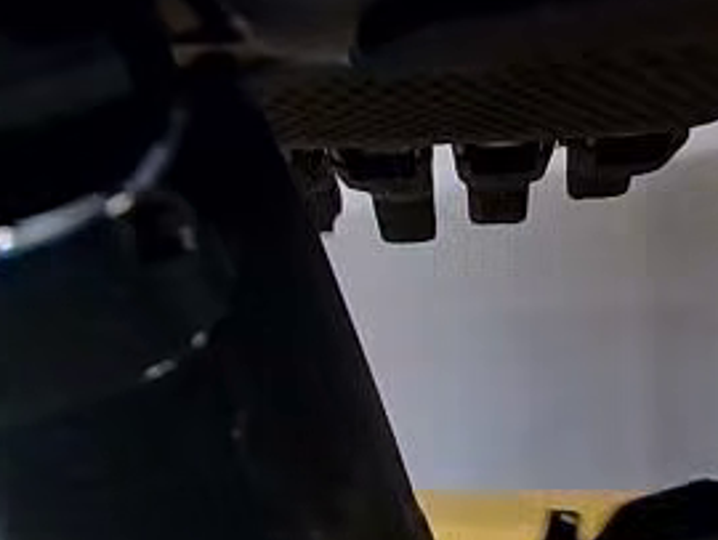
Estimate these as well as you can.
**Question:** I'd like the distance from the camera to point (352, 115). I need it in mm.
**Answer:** About 82 millimetres from the camera.

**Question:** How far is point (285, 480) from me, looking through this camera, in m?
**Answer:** Roughly 0.060 metres from the viewpoint.

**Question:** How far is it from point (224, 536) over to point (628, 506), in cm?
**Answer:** Around 39.8 centimetres, point to point.

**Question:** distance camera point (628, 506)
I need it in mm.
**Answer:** That's 409 millimetres.

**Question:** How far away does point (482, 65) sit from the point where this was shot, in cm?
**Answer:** 6.7 centimetres.

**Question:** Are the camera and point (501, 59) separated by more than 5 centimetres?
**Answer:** yes

